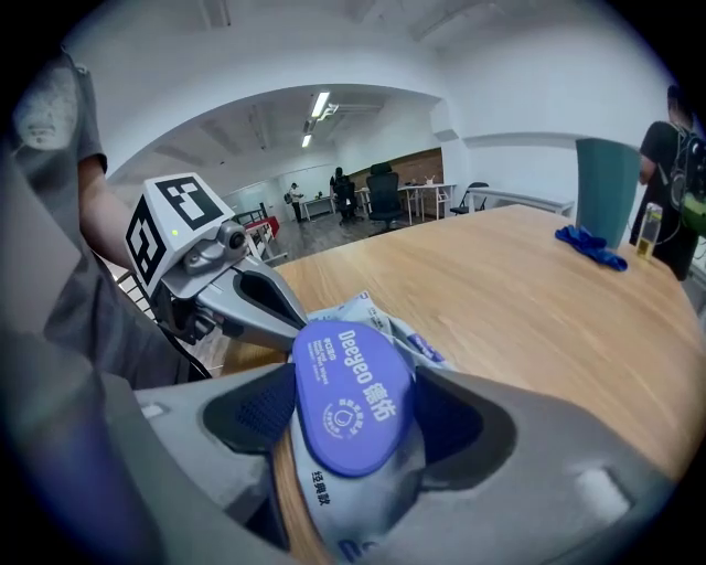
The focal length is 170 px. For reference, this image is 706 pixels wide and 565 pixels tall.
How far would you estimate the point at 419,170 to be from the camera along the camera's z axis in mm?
2845

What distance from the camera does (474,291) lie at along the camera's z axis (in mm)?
184

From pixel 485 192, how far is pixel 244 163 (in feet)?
22.191

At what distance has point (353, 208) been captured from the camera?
3.931 metres

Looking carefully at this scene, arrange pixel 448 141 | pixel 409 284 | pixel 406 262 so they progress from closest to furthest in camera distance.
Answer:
pixel 409 284
pixel 406 262
pixel 448 141

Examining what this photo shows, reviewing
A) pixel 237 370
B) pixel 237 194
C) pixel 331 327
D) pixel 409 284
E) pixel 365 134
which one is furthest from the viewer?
pixel 237 194

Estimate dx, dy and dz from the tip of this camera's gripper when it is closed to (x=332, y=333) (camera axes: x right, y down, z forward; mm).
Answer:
(-9, -19, 4)

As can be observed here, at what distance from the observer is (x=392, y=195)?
2302 mm

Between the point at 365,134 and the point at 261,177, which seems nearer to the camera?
the point at 365,134

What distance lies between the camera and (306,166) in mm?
5174

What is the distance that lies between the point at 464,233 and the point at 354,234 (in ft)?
9.657

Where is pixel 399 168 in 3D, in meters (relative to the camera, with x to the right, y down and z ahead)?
(0.988, -2.613, 3.267)

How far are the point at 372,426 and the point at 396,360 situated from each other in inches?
1.63

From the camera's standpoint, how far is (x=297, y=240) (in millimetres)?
3680

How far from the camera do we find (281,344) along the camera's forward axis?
0.452ft

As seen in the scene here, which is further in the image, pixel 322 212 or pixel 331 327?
pixel 322 212

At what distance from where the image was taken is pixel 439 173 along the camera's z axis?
8.217 ft

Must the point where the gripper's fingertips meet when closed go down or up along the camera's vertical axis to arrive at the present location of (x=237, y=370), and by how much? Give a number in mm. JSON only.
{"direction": "down", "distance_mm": 42}

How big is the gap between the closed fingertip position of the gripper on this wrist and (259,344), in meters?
0.083

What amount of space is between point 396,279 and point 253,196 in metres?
6.719

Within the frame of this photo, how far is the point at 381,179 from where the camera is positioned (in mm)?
2264

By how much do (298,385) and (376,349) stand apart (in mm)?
53

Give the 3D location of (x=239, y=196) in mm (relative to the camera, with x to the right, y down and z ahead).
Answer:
(-4076, -3039, 4752)

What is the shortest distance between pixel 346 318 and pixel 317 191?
673.2 cm

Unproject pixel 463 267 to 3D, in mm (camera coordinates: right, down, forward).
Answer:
(169, -25, 234)

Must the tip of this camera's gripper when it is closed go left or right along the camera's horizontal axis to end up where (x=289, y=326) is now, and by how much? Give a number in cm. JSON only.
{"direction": "left", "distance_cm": 5.4}

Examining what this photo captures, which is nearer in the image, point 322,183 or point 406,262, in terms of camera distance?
point 406,262
